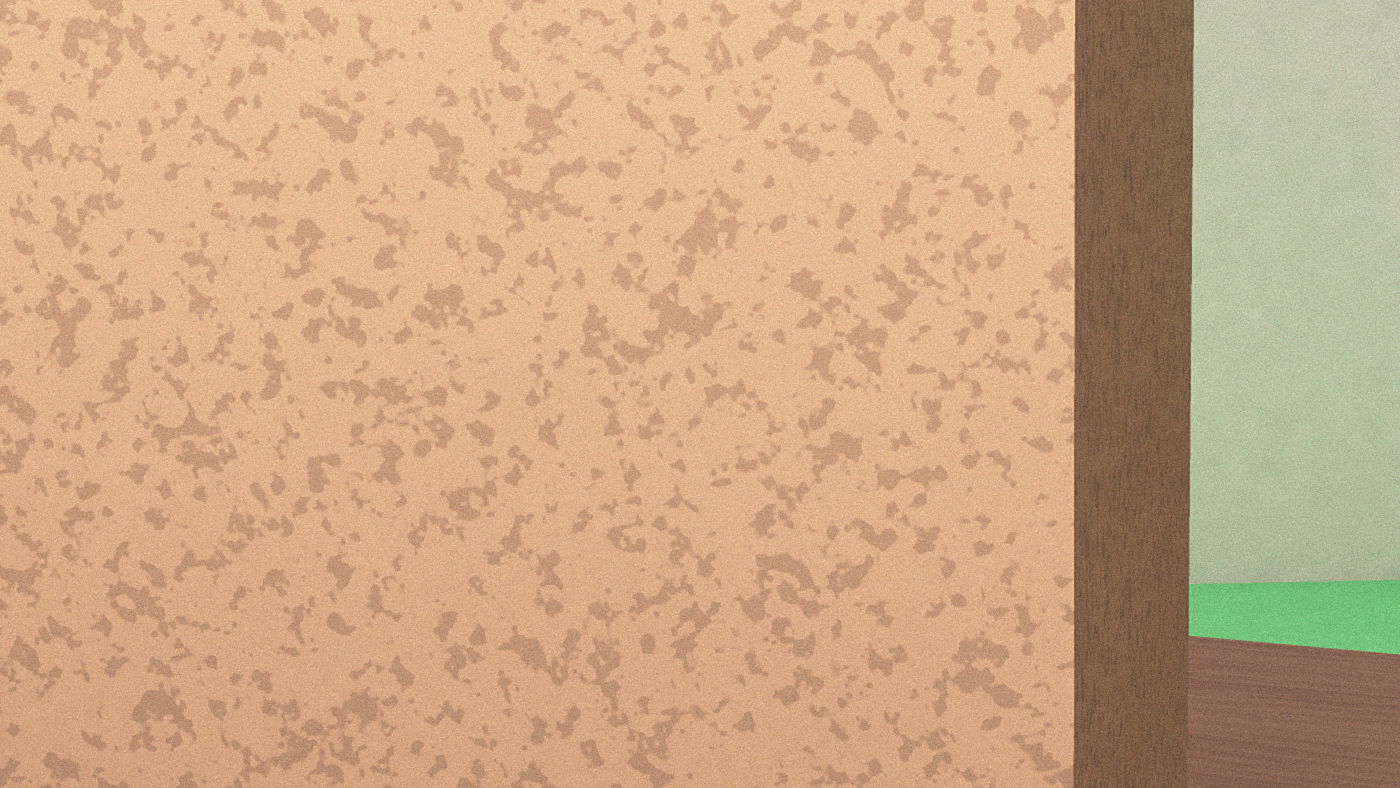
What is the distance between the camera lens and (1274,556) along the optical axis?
13.306 ft

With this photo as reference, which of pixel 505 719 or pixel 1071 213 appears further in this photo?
pixel 505 719

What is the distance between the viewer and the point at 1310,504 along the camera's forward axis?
4.04 meters

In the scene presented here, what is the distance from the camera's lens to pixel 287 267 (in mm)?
410

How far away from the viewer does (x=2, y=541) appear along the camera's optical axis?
42.5cm

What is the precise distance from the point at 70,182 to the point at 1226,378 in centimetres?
367.3

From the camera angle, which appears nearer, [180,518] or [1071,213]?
[1071,213]

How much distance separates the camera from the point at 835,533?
15.85 inches

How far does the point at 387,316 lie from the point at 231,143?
0.03 meters

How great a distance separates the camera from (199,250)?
1.352 feet

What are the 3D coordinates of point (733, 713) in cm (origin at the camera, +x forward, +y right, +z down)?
(41.0, 0.4, 4.1)

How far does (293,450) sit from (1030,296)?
0.10m

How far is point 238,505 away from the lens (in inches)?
16.45

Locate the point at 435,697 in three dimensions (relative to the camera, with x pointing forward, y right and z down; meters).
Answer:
(0.418, -0.034, 0.039)

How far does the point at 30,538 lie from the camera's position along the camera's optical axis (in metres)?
0.42

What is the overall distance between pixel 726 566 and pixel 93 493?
3.33 inches

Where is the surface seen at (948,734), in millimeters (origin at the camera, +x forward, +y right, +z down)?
(405, 31, 43)

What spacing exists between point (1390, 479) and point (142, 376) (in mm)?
3740

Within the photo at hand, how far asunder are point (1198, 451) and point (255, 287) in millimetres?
3683

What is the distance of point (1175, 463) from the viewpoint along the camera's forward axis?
63.5 cm
